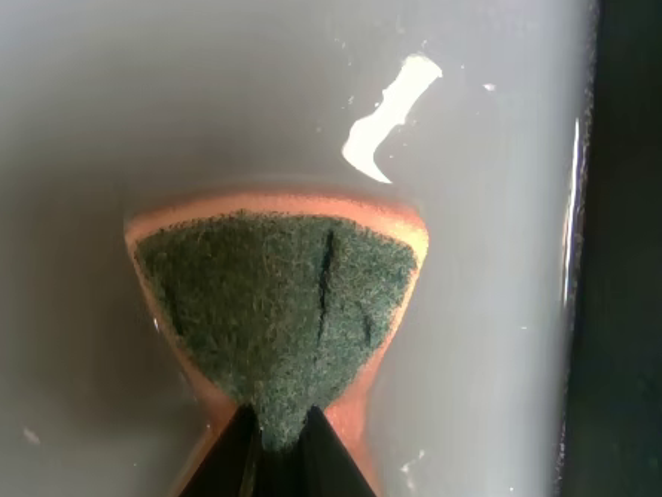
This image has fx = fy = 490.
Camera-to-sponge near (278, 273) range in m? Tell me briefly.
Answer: It's roughly 0.09 m from the lens.
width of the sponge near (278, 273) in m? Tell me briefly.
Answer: I'd say 0.05 m.
